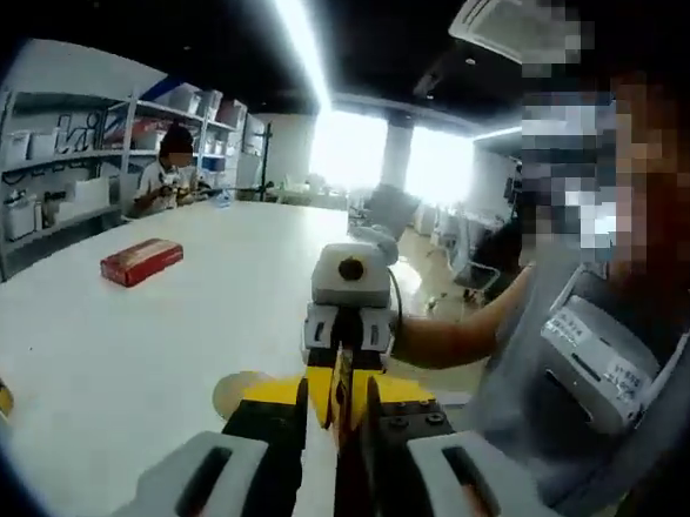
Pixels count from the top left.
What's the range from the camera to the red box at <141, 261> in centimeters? 50
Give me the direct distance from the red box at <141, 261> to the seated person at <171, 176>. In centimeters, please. 124
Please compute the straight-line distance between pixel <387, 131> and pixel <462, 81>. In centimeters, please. 195
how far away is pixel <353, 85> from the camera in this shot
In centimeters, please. 339
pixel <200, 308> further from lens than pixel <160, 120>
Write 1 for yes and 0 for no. 0
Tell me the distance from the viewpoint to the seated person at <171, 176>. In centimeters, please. 136
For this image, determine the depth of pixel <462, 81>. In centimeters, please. 240
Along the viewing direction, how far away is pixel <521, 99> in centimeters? 216
